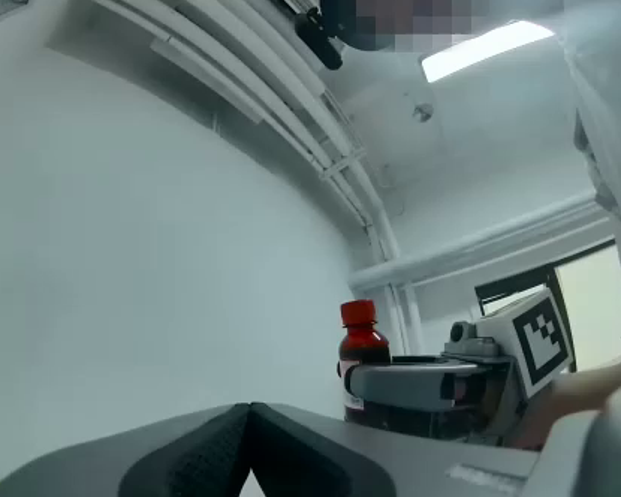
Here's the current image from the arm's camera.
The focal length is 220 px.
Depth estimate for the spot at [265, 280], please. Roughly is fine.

108 centimetres.

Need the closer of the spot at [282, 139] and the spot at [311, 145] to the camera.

The spot at [311, 145].

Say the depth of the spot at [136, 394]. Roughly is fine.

42 centimetres.

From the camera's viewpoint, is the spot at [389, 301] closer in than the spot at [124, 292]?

No.

